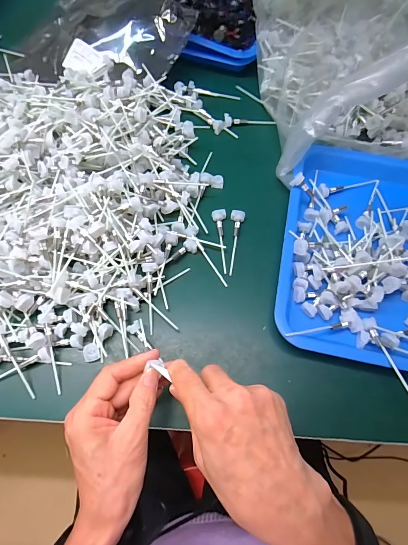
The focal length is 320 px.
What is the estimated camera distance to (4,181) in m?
0.396

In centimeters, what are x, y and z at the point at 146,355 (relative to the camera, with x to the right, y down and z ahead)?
(-5.1, 7.3, 28.1)

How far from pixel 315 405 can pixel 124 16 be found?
645 millimetres

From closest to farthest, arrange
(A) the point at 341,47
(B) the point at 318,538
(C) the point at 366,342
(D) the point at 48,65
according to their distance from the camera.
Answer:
(B) the point at 318,538 < (C) the point at 366,342 < (A) the point at 341,47 < (D) the point at 48,65

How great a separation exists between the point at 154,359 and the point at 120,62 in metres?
0.504

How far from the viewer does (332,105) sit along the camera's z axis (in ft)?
1.197

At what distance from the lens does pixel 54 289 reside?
353mm

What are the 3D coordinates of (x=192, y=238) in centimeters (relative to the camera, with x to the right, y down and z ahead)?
(-1.4, -4.3, 40.7)

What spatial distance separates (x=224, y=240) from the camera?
41.6 cm

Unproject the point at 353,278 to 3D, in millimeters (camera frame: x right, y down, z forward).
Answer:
(166, 7, 354)

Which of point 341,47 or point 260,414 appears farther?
point 341,47

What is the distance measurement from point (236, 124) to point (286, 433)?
442mm

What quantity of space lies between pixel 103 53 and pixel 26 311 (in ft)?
1.445

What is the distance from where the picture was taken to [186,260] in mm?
406

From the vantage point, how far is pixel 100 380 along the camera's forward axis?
0.853 feet

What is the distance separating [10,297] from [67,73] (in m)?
0.336

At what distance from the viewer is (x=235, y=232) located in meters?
0.419

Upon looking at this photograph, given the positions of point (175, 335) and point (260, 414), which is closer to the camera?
point (260, 414)

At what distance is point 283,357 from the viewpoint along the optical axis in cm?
35.8

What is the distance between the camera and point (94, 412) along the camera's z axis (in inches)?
9.61

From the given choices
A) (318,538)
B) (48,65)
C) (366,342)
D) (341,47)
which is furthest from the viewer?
(48,65)

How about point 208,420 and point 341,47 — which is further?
point 341,47

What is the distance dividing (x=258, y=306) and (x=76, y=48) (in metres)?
0.523
